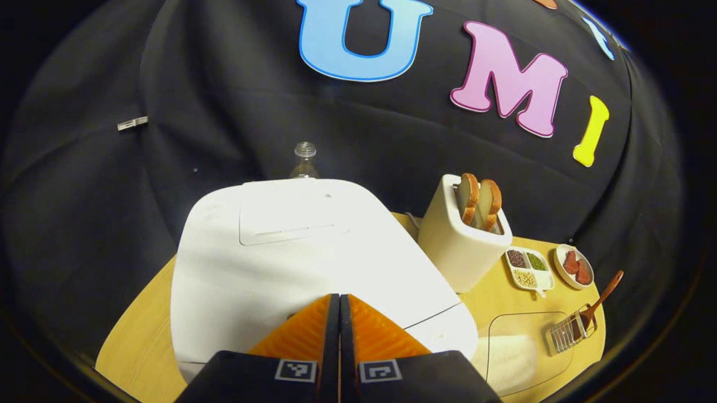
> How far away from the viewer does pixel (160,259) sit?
59.9 cm
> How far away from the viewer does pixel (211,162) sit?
58.3 cm
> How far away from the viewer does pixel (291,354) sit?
7.4 cm
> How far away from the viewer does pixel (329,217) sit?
24.2 cm
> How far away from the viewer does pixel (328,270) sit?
18.2 cm
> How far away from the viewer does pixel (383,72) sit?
44.9 cm
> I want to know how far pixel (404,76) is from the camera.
45.1 cm
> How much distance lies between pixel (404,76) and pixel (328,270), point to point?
49.7 cm
